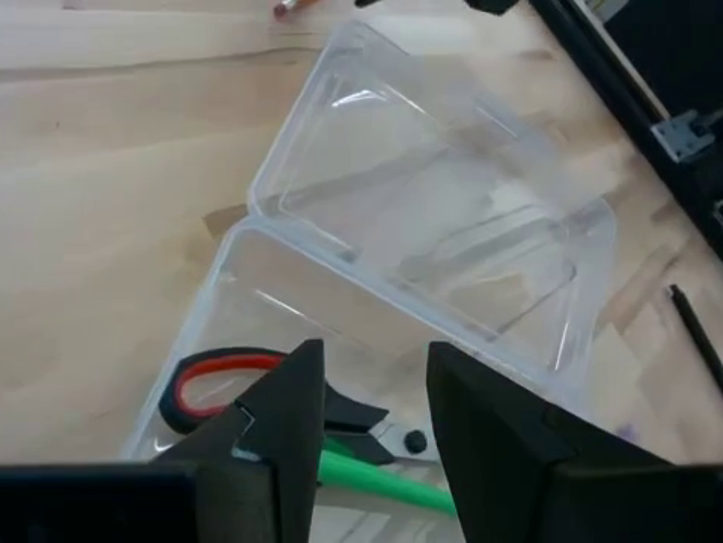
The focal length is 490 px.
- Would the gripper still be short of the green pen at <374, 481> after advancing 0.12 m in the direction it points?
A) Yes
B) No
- B) No
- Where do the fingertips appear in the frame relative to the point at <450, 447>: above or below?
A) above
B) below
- A) above
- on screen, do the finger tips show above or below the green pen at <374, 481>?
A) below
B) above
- B) above
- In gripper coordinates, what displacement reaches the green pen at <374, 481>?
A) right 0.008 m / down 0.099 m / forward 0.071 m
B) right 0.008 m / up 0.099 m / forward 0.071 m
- A) right 0.008 m / down 0.099 m / forward 0.071 m
